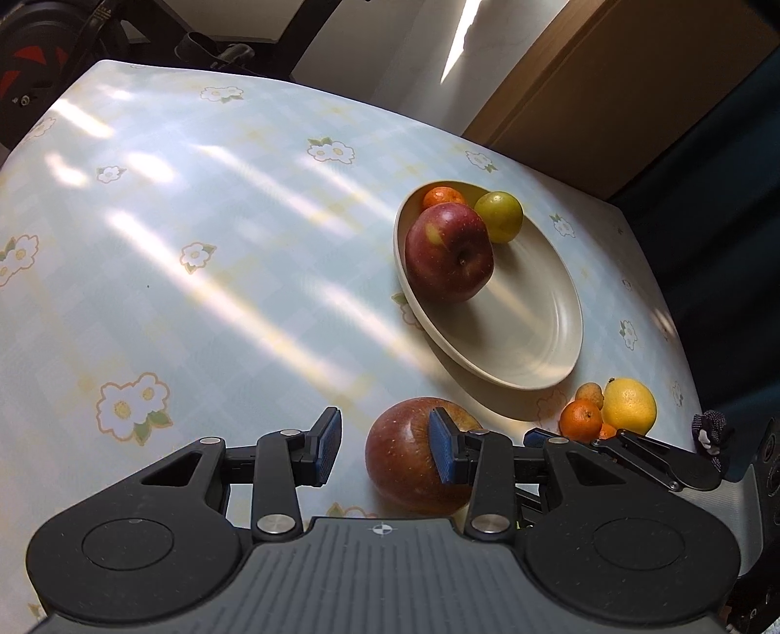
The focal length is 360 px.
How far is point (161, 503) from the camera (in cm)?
5.9
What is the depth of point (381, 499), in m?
0.19
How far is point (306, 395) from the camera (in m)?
0.20
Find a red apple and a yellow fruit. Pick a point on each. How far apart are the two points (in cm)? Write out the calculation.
Red apple: pixel (448, 243), depth ≈ 21.6 cm
Yellow fruit: pixel (629, 404), depth ≈ 26.6 cm
Difference in the image plane ≈ 21.6 cm
Depth difference = 26.6 - 21.6 = 5.0 cm
Straight-line distance = √(difference in the image plane² + depth difference²) = √(21.6² + 5.0²) = 22.2 cm
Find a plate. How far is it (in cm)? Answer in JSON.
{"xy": [518, 333], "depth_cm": 28.9}
